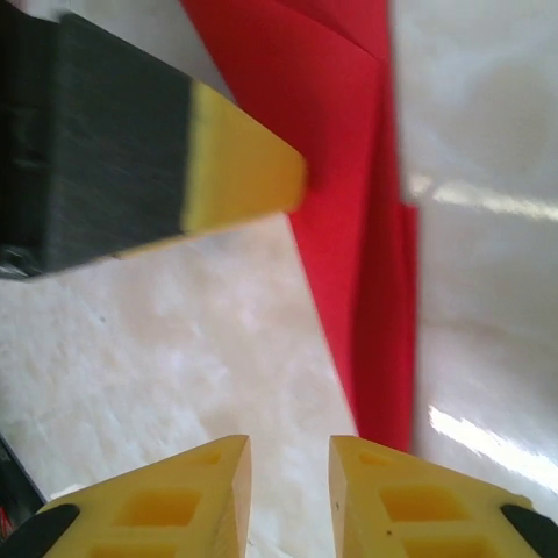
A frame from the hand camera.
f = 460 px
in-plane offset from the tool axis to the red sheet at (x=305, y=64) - Right: 0.5cm / up: 7.2cm
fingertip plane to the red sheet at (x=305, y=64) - 8.4cm
